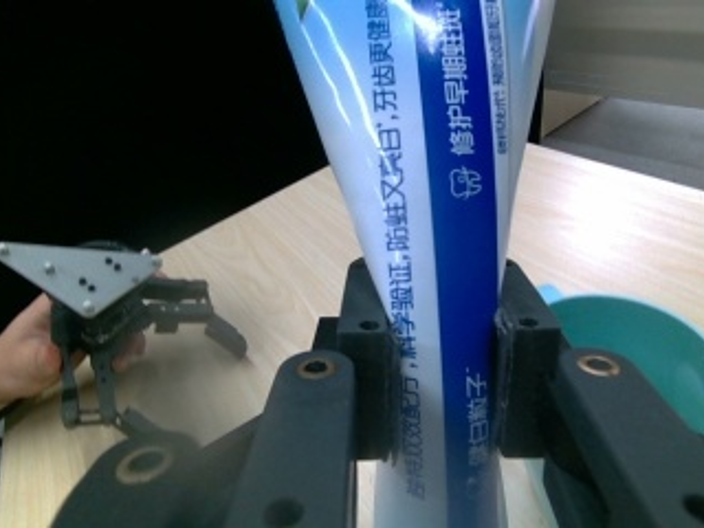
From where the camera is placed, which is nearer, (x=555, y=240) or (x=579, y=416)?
(x=579, y=416)

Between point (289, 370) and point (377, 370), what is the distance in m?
0.02

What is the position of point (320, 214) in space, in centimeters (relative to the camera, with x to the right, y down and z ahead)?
(-3.7, -5.9, 57.9)

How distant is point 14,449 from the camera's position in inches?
15.90

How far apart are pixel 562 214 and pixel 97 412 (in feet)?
1.36

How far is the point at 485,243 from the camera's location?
0.08m

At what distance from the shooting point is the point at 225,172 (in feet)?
3.79

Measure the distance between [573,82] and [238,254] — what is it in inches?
62.42

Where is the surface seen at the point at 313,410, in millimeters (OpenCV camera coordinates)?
(-5, 19, 62)

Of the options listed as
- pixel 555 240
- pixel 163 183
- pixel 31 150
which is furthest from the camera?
pixel 163 183

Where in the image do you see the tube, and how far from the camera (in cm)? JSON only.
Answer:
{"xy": [441, 166], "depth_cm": 7.6}

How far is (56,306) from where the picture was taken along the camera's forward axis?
0.35m

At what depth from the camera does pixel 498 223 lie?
0.259 feet

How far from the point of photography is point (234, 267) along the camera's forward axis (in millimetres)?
539

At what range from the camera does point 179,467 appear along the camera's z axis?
0.06 m

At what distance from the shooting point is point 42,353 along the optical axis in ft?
1.15

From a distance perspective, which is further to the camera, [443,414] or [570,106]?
[570,106]

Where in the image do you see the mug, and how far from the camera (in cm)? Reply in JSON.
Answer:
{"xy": [645, 353], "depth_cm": 21.4}

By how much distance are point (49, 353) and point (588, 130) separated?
2.15 m
